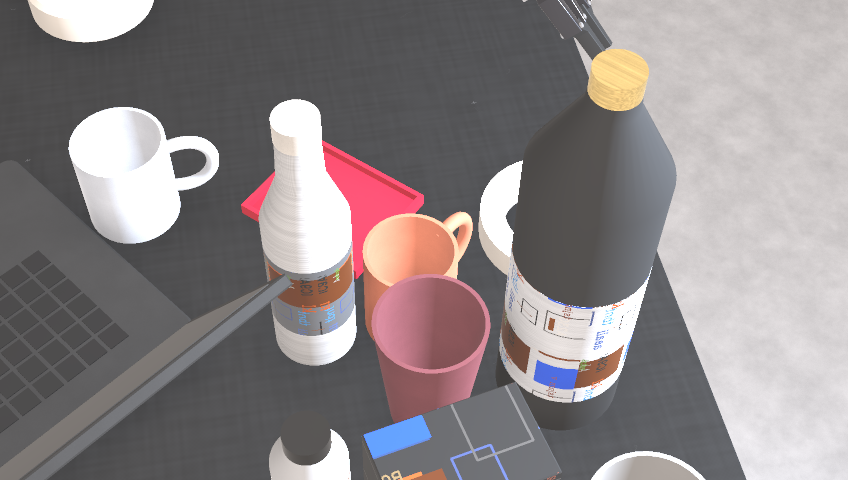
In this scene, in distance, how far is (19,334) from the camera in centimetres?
86.1

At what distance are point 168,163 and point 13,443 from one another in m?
0.235

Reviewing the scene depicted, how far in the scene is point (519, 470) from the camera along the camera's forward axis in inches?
25.62

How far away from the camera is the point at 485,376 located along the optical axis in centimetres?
86.1

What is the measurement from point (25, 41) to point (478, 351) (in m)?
0.563

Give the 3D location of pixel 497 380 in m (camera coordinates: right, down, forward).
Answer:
(0.053, 0.101, 0.852)

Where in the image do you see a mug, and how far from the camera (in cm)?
[141, 190], 88.4 cm

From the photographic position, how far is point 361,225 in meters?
0.939

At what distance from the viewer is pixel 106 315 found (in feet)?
2.858

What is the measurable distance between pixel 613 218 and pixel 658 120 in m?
1.708

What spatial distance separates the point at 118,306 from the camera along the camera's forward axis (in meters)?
0.877

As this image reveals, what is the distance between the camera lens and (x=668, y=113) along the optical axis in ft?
7.599

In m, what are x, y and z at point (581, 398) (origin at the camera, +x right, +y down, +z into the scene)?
(0.107, 0.107, 0.801)

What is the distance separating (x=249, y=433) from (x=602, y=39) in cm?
41.1

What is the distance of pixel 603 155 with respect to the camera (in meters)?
0.633

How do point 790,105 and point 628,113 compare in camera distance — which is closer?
point 628,113

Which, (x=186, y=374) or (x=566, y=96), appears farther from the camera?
(x=566, y=96)

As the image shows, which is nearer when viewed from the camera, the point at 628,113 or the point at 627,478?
the point at 628,113
